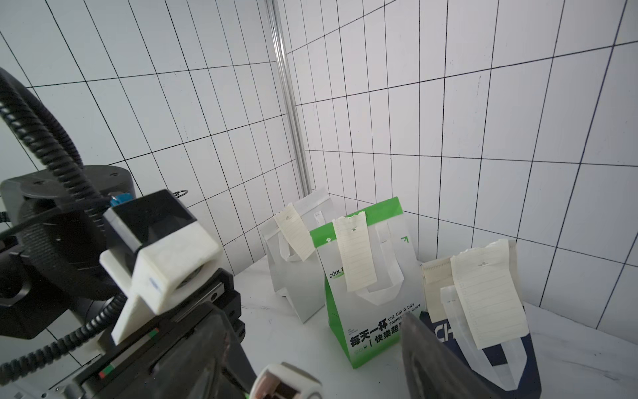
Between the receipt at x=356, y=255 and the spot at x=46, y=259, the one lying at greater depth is the receipt at x=356, y=255.
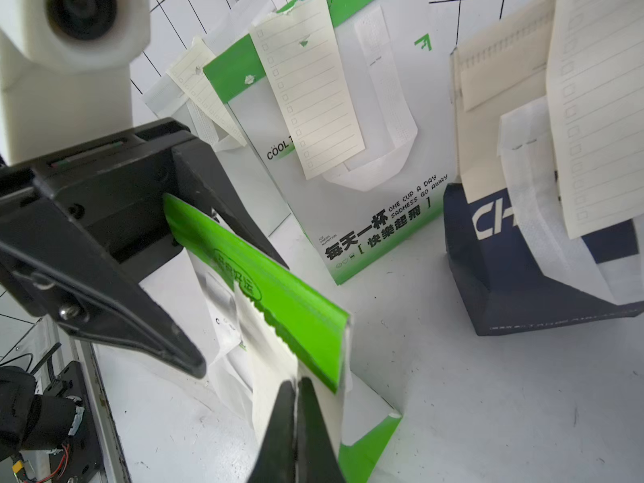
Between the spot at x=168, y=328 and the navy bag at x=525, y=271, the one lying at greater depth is the navy bag at x=525, y=271.
